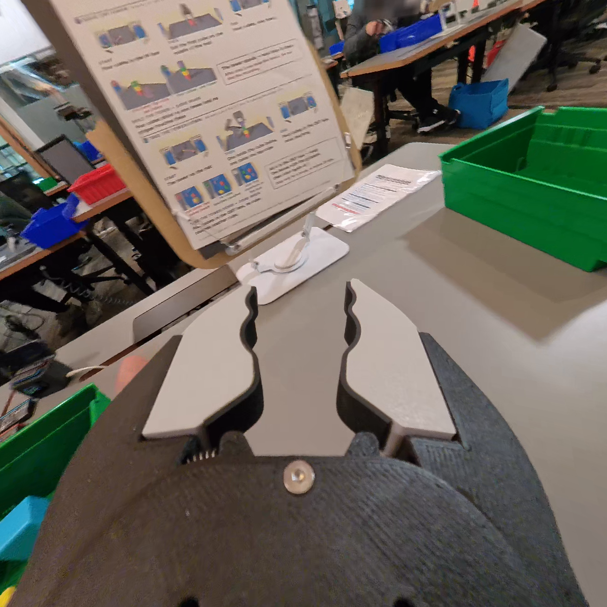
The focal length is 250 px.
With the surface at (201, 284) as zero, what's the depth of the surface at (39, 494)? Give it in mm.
Approximately -270mm
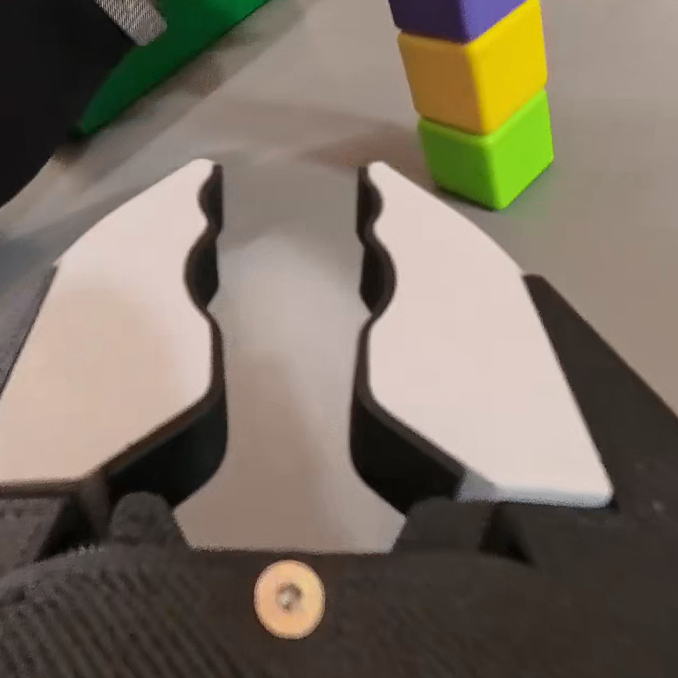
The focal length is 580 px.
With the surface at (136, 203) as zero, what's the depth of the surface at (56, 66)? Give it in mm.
Approximately 206mm
